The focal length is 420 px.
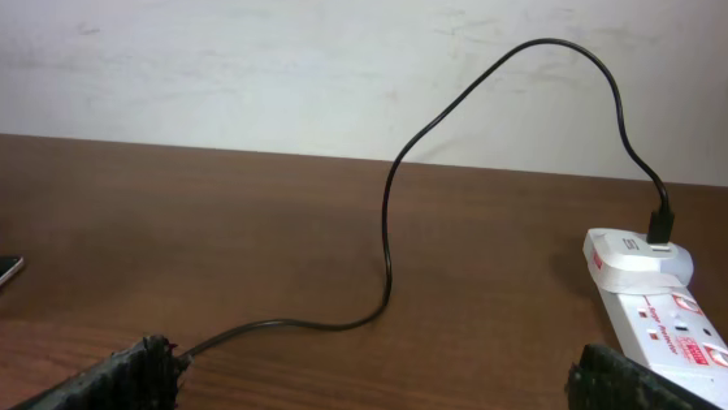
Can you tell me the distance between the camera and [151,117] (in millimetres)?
676

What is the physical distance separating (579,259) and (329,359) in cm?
27.0

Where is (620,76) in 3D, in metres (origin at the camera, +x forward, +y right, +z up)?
(0.524, 0.328, 0.164)

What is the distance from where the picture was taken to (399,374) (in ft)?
0.98

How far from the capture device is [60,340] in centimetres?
33.0

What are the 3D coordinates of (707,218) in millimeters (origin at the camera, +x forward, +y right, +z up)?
(489, 414, -16)

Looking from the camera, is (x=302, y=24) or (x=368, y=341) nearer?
(x=368, y=341)

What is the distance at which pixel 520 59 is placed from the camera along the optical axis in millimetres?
537

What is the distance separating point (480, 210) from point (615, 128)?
231 millimetres

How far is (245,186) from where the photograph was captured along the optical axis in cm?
56.3

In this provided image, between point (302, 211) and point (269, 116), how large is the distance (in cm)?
20.4

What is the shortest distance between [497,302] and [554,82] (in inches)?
13.08

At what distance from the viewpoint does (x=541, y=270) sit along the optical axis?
40.2 centimetres

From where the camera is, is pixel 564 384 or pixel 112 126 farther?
pixel 112 126

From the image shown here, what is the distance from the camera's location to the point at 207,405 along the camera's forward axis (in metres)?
0.28

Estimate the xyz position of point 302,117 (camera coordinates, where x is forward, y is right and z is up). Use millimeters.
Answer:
(629, -91, 129)

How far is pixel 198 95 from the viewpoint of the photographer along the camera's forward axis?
2.110 feet

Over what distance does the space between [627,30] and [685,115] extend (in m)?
0.14

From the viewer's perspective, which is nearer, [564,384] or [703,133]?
[564,384]

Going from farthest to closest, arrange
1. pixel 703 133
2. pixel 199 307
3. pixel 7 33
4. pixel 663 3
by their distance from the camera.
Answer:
pixel 7 33 → pixel 703 133 → pixel 663 3 → pixel 199 307

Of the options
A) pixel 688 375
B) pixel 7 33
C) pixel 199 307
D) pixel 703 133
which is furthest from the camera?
pixel 7 33

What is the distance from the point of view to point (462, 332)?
33.3 cm

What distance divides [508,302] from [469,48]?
34.0 cm
